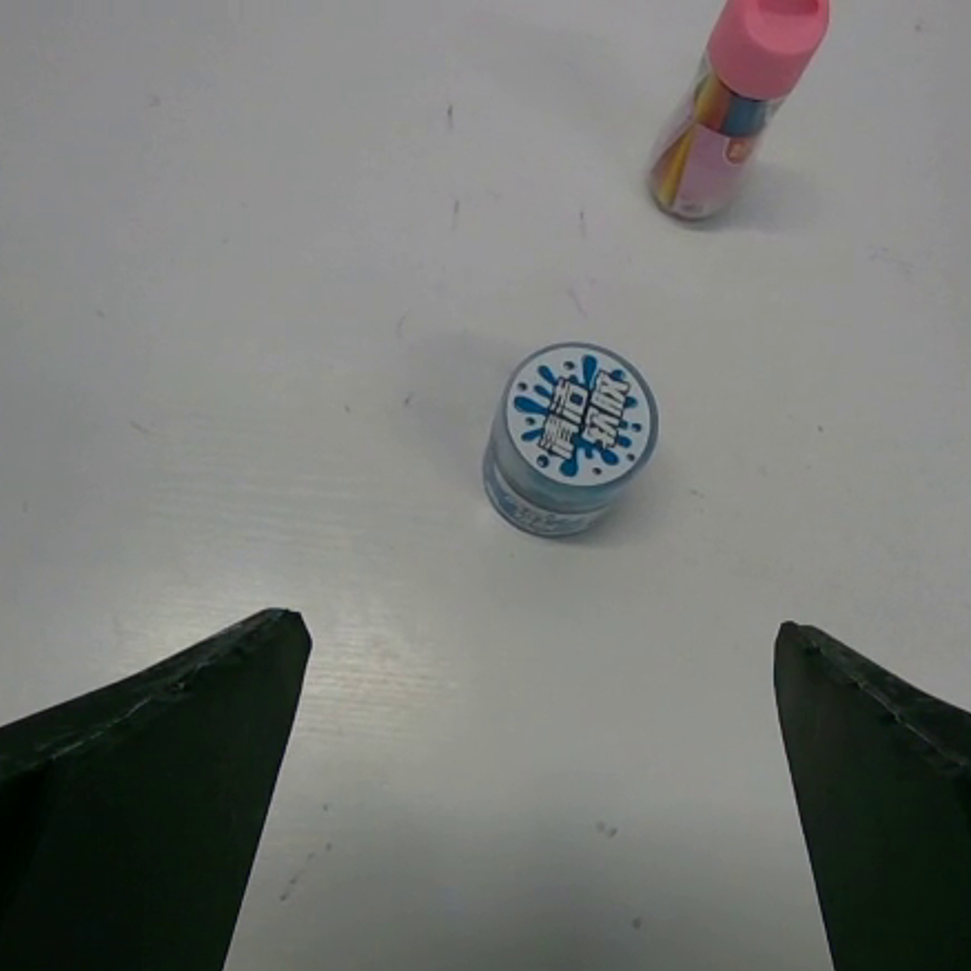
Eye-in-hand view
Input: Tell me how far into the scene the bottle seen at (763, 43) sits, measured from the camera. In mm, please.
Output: 339
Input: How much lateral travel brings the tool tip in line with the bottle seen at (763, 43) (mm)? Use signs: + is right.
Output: +80
